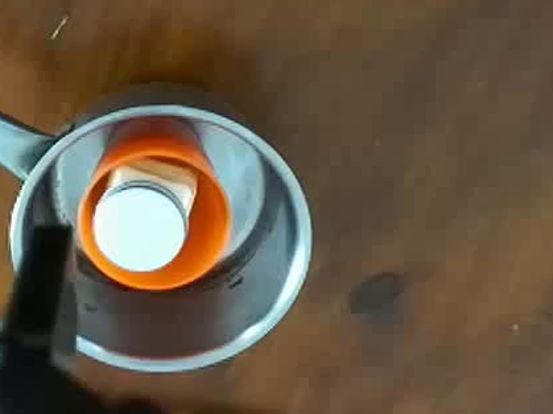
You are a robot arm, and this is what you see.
Quick check: how far is the orange cup seen at (165,276) from the point at (252,149)?
=> 8 centimeters.
Which is the closer of the two, the point at (470,177) or the orange cup seen at (165,276)?
=> The orange cup seen at (165,276).
Tell me the distance from the camera to the point at (351,74).
=> 56 centimeters.
Roughly how far is the point at (120,215) from the steel pot seen at (275,290) in the actual scene?
=> 11 centimeters.
Work out which of the point at (244,16) and the point at (120,215) is closer to the camera.
=> The point at (120,215).
At what distance from the camera does the steel pot seen at (275,290) appear?
=> 53 centimeters.
